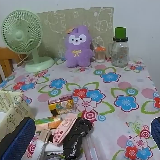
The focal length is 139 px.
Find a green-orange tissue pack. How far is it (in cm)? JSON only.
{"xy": [48, 122], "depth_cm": 32.2}
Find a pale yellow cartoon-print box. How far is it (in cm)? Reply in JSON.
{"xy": [9, 102], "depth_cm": 35.9}
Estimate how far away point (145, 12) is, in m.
0.652
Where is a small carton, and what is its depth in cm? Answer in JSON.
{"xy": [61, 104], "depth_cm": 38.4}
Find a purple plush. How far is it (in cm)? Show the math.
Position in the image: (77, 47)
Endpoints: (65, 46), (90, 46)
Span in pixels = 90 - 65 = 25 px
True span ≈ 13.0 cm
Depth = focal length · true span / span in pixels = 139 · 13.0 / 25 = 72.3 cm
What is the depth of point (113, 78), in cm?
57.3
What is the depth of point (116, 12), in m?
0.670
